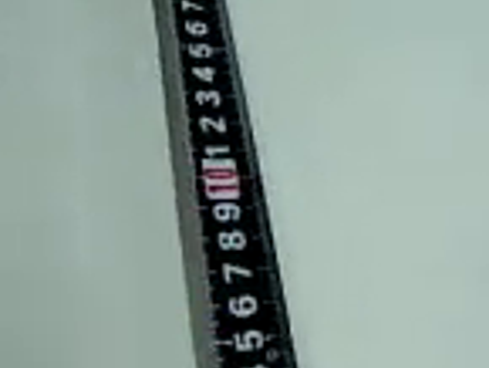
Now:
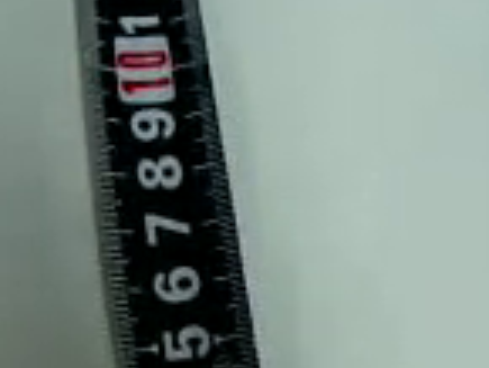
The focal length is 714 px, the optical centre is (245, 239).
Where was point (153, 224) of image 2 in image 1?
[229, 273]
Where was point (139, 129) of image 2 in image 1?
[219, 214]
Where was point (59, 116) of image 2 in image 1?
[151, 203]
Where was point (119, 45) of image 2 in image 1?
[204, 164]
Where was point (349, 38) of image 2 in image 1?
[341, 159]
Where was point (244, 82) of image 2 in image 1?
[274, 185]
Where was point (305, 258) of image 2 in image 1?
[314, 294]
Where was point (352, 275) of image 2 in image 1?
[344, 305]
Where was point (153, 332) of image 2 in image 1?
[222, 328]
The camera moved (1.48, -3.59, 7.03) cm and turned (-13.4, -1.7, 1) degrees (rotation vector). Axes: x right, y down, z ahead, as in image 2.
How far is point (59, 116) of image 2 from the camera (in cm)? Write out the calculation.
Same point in image 1: (151, 203)
Lens distortion: too large to triangulate
Estimated depth ≈ 14.0 cm
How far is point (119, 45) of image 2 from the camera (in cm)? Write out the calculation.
Same point in image 1: (204, 164)
Lens distortion: too large to triangulate
Estimated depth ≈ 12.6 cm
